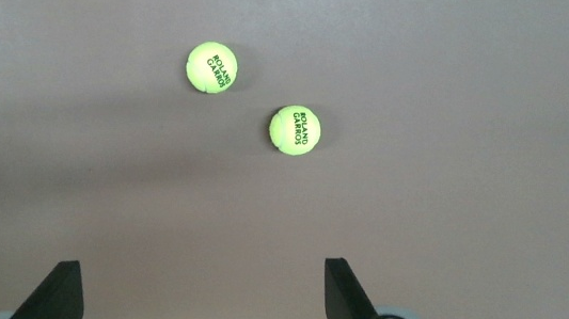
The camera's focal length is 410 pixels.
The distance from the camera to the tennis ball at (212, 64) is 0.534 m.
In image space, the end effector points at the tennis ball at (212, 64) after moving up.
